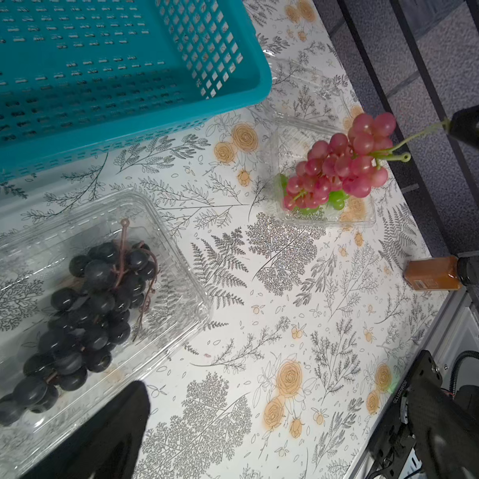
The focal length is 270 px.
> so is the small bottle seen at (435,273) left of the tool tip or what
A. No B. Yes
A
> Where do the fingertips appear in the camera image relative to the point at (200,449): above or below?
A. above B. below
A
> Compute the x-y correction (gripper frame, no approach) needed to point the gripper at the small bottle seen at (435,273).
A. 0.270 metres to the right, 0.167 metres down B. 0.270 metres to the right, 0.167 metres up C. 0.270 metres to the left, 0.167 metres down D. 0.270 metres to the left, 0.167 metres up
A
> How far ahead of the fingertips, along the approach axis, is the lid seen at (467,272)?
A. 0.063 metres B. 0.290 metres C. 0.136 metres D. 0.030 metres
B
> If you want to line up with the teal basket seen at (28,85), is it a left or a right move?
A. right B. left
B
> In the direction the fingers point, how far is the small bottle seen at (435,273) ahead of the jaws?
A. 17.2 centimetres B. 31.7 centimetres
B
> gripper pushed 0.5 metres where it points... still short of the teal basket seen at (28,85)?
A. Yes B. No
B
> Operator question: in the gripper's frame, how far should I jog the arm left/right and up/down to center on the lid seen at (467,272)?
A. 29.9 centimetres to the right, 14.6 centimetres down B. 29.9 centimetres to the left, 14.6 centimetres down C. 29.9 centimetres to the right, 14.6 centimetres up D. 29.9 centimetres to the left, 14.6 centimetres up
A
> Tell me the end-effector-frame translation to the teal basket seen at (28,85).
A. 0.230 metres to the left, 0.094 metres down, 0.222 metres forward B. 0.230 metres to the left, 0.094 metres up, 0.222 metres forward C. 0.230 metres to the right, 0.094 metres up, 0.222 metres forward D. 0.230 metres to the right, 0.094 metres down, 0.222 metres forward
B
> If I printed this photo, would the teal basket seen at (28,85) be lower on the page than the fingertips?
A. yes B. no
B
